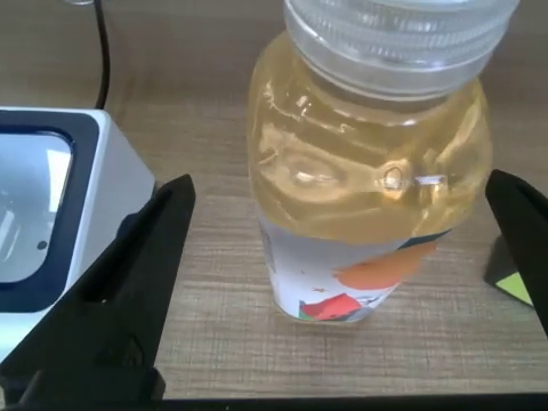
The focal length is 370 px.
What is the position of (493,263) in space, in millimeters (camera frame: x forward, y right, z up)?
(218, 136, -36)

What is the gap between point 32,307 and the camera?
0.17 metres

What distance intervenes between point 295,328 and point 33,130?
178 mm

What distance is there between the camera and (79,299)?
0.08m

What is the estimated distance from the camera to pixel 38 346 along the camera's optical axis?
72 millimetres

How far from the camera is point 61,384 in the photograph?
0.07m

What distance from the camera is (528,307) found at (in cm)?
21.4

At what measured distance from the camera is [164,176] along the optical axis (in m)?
0.26

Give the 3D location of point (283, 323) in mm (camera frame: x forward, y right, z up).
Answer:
(216, 6, -68)

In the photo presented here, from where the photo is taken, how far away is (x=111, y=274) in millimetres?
87

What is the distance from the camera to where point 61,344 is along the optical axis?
7.2cm

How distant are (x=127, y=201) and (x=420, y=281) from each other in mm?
183
